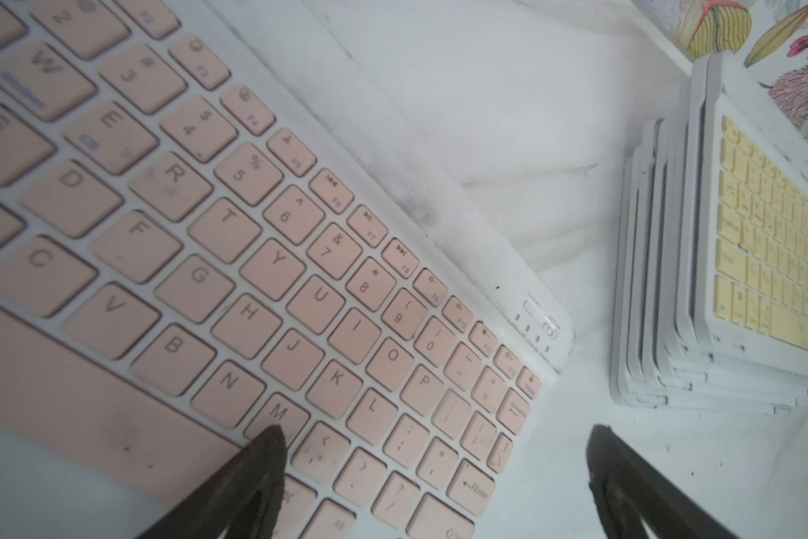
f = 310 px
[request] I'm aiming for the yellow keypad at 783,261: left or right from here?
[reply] Aligning the TCP with the yellow keypad at 783,261 requires a shift to the right.
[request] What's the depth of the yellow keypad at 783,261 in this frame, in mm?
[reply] Along the camera's viewing axis, the yellow keypad at 783,261 is 186 millimetres out.
